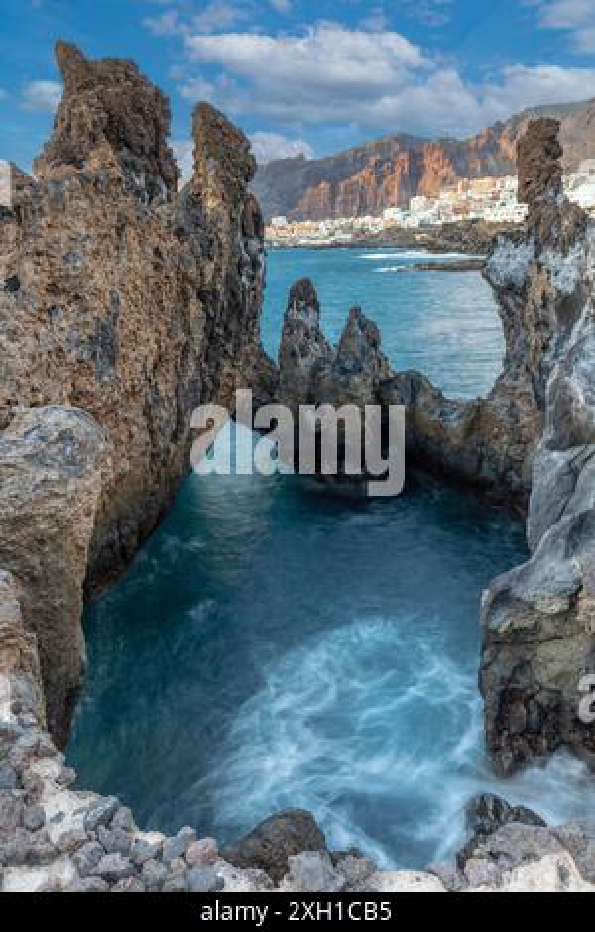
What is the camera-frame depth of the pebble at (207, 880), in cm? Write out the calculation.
Opposite edges: (188, 879), (223, 879)
Physical size across the view ~ 29.7 cm
Size in the image = 223 - 188 = 35 px
Focal length ~ 760 px
Depth = focal length * physical size / size in the image = 760 * 29.7 / 35 = 644.9 cm
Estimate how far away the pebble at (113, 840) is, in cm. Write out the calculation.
Opposite edges: (97, 838), (130, 838)
Physical size across the view ~ 29.9 cm
Size in the image = 130 - 97 = 33 px
Depth = focal length * physical size / size in the image = 760 * 29.9 / 33 = 688.6 cm
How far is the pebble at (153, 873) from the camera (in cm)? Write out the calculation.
Opposite edges: (153, 859), (153, 891)
Physical size across the view ~ 27.8 cm
Size in the image = 891 - 859 = 32 px
Depth = focal length * physical size / size in the image = 760 * 27.8 / 32 = 660.2 cm
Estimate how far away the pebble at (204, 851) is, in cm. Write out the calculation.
Opposite edges: (186, 853), (218, 853)
Physical size across the view ~ 28.7 cm
Size in the image = 218 - 186 = 32 px
Depth = focal length * physical size / size in the image = 760 * 28.7 / 32 = 681.6 cm
